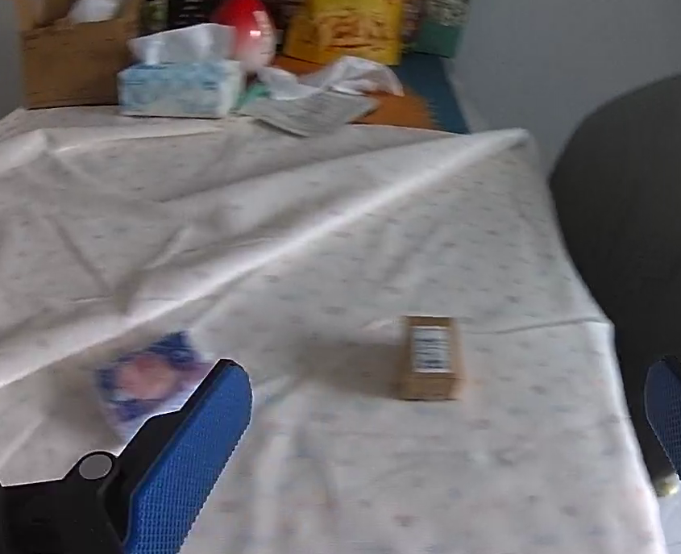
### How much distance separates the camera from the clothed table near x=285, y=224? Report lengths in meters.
0.392m

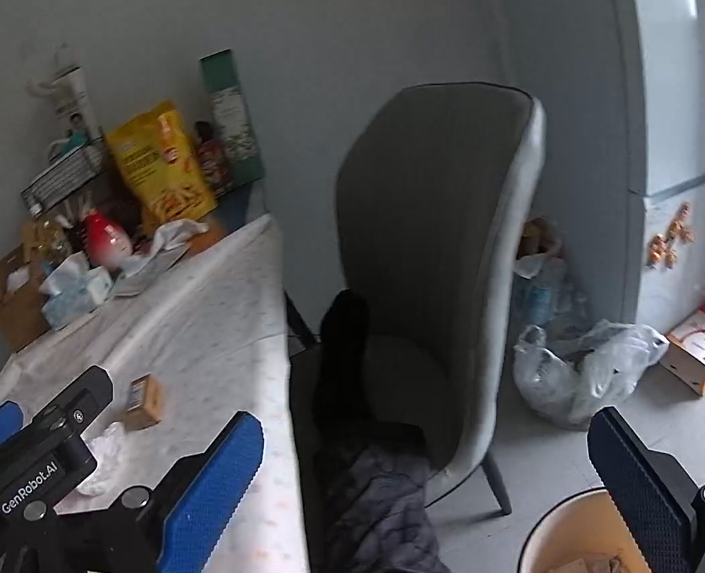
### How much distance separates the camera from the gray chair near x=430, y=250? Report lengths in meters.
0.650m

